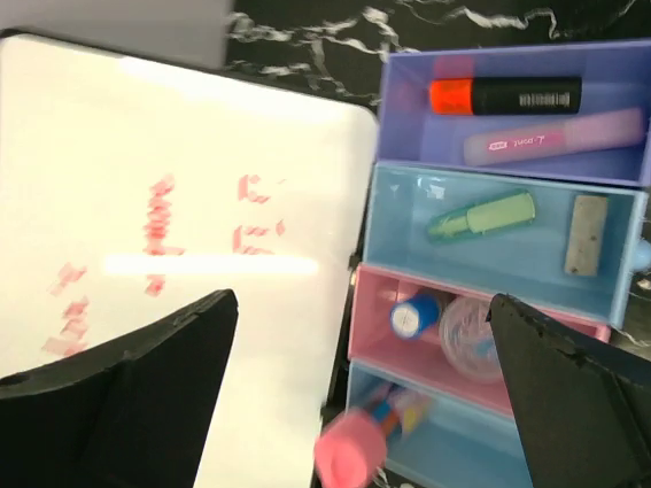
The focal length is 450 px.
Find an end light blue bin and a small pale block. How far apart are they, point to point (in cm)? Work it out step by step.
End light blue bin: pixel (459, 470), depth ~ 33.4 cm
Small pale block: pixel (586, 234), depth ~ 30.3 cm
Difference in the image plane ~ 19.3 cm
Depth difference = 33.4 - 30.3 = 3.1 cm
Straight-line distance = sqrt(difference in the image plane**2 + depth difference**2) = sqrt(19.3**2 + 3.1**2) = 19.5 cm
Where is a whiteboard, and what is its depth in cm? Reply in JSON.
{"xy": [172, 194], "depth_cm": 36.0}
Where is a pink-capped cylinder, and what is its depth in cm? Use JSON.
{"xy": [351, 455], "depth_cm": 27.9}
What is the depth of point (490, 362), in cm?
30.9
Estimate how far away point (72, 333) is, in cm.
37.5
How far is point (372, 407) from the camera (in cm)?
32.1
